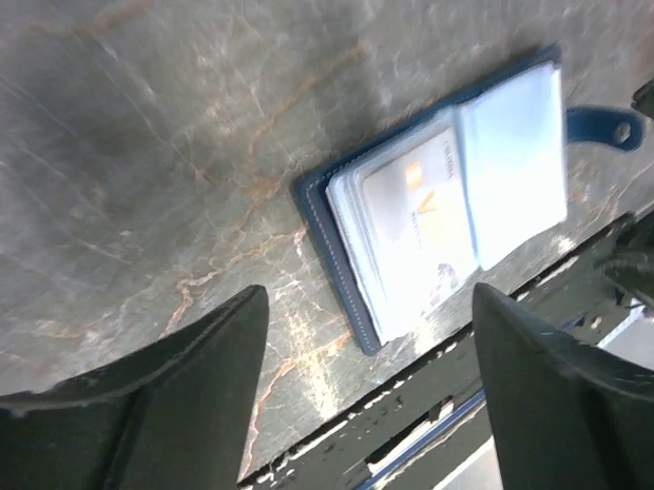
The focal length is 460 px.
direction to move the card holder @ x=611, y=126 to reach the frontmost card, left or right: left
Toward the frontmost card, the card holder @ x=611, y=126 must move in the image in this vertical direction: down.
